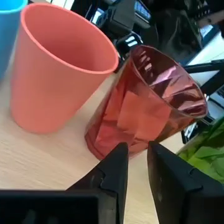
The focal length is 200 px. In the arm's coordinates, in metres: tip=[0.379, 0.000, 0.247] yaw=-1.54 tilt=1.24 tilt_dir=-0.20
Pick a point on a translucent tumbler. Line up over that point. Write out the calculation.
Translucent tumbler: at (145, 100)
Going straight down, the gripper lands at: (59, 213)
Error right in the image ≈ 0.018 m
Error up in the image ≈ 0.057 m
Image right, in the arm's axes = (cos(yaw), sin(yaw)) = (cos(-1.54), sin(-1.54)) = (0.031, -1.000)
Image up, in the arm's axes = (-sin(yaw), cos(yaw)) = (1.000, 0.031)
Move = error right · image right + error up · image up = 0.018 · (0.031, -1.000) + 0.057 · (1.000, 0.031) = (0.058, -0.016) m
New position = tip + move = (0.379, 0.000) + (0.058, -0.016) = (0.437, -0.016) m
Length of the move = √(0.058² + (-0.016)²) = 0.060 m
Lined up before moving (within 0.02 m)? 0.060 ≥ 0.02, so no
